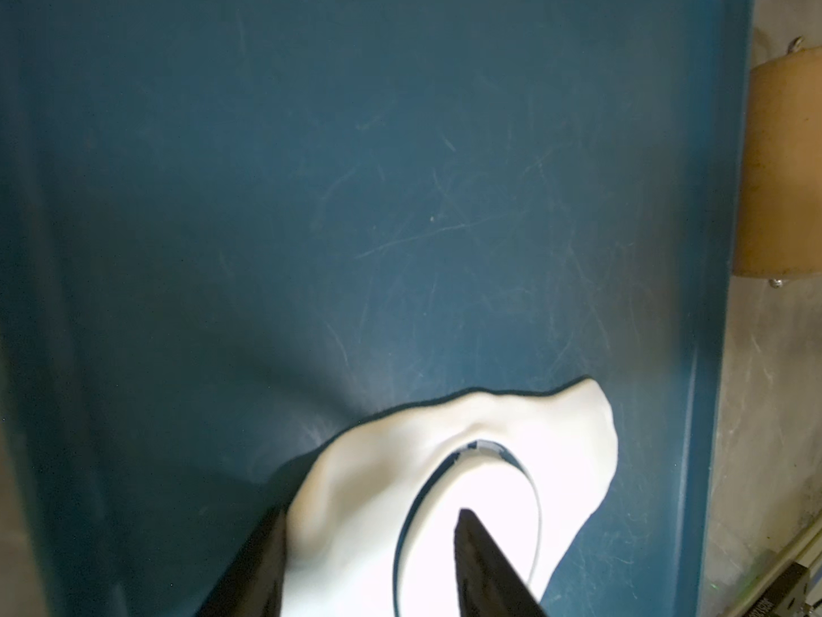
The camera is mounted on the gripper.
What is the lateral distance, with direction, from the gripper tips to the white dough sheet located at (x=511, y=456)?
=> right by 5.2 cm
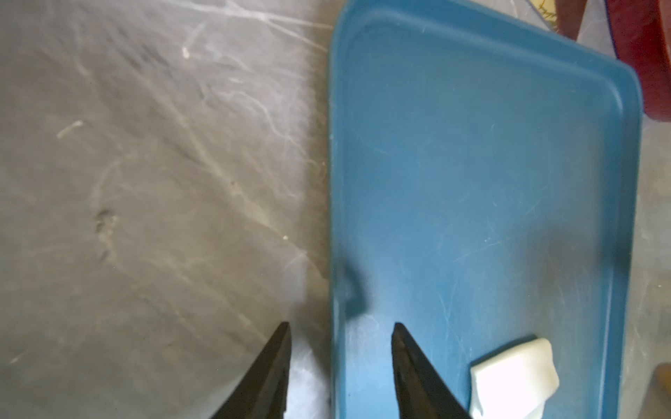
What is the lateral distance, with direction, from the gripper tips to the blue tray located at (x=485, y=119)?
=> right by 8.4 cm
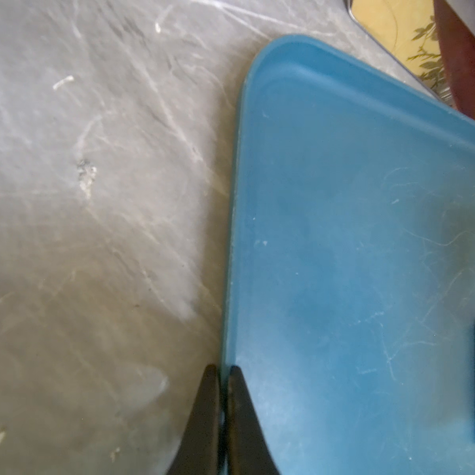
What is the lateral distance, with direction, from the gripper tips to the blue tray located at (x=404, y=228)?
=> right by 10.1 cm
